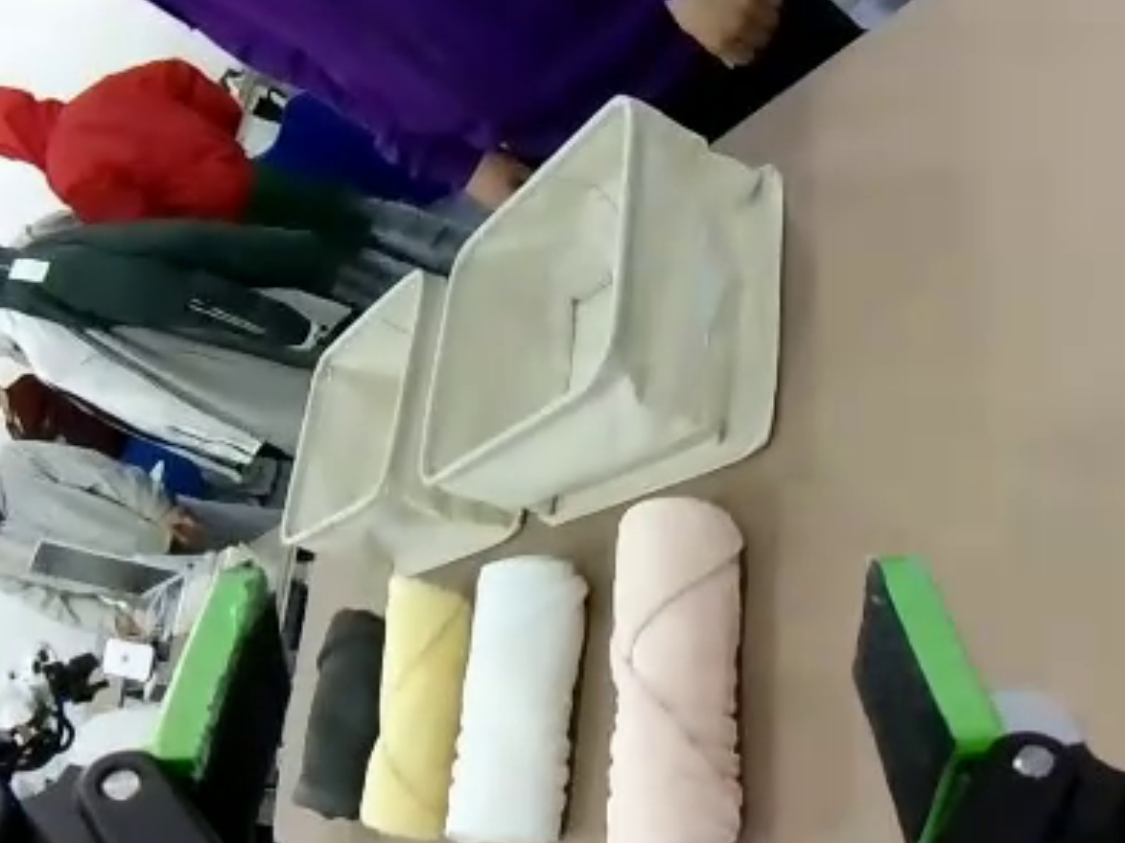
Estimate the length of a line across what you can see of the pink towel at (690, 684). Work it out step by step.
Actual size ≈ 6.8 cm
Endpoints: (617, 684), (735, 684)
Apparent size = 735 − 617 = 118 px
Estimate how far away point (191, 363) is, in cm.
215.0
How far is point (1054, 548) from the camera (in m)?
0.449
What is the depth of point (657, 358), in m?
0.619
